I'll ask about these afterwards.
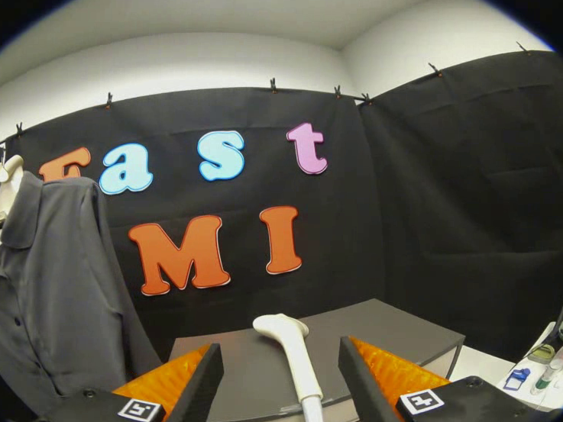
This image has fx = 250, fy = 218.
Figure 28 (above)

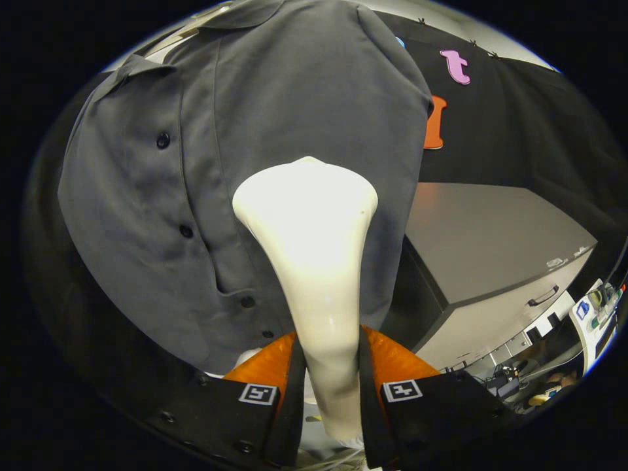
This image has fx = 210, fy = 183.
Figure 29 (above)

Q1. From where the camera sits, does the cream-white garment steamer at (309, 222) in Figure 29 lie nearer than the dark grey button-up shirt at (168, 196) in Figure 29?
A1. yes

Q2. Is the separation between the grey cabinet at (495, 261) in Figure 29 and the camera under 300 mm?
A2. yes

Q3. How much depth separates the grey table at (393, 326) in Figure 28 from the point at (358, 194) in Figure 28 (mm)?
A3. 883 mm

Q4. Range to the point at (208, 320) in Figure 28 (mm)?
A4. 953 mm

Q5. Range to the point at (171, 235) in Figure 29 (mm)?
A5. 172 mm

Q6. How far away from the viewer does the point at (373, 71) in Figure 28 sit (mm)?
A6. 1514 mm

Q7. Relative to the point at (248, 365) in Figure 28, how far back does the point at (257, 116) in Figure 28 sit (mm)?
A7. 829 mm

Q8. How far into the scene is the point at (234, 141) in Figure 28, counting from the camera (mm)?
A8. 1107 mm

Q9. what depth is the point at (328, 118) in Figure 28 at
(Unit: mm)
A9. 1329 mm

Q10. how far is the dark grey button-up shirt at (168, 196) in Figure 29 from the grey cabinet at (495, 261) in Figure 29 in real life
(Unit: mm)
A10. 353 mm

